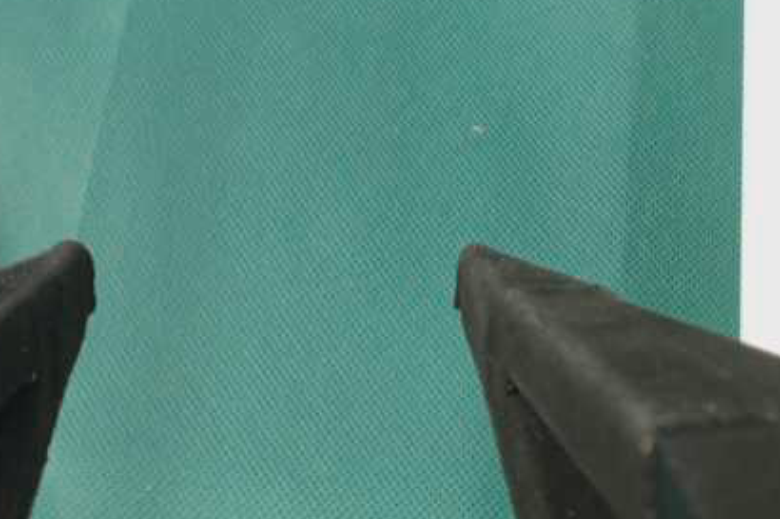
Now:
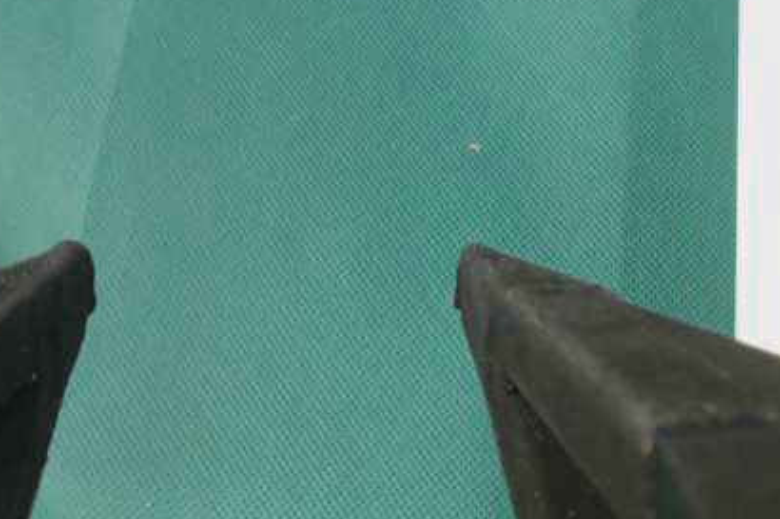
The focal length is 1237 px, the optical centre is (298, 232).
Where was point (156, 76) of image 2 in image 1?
[157, 59]
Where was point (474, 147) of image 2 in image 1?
[477, 129]
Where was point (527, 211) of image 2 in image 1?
[531, 195]
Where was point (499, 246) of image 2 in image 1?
[502, 234]
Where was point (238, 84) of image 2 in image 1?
[240, 67]
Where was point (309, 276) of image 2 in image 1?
[311, 260]
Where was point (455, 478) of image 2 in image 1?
[458, 462]
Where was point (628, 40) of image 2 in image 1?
[632, 23]
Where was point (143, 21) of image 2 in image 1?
[144, 4]
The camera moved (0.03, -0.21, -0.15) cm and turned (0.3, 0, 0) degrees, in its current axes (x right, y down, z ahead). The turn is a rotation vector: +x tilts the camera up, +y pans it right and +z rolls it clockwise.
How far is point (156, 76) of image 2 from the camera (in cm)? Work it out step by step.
In image 1: (157, 59)
Lens distortion: small
With the camera's turn undone = (157, 59) rotated by (-0.3, 0, 0) degrees = (157, 66)
Parallax in y = 66 - 76 = -10 px
Pixels from centre = 66 - 232 = -166 px
Depth = (focal length · move down - pixels from centre · move ahead) / parallax = (1237 · (-0.21) - (-166) · (-0.15)) / (-10) = (-259.77 - 24.9) / (-10) = -284.67 / (-10) = 28.5 cm
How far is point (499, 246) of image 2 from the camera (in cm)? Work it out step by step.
In image 1: (502, 234)
Lens distortion: small
With the camera's turn undone = (502, 234) rotated by (-0.3, 0, 0) degrees = (502, 240)
Parallax in y = 240 - 246 = -6 px, too small to triangulate
Depth ≈ 27.6 cm
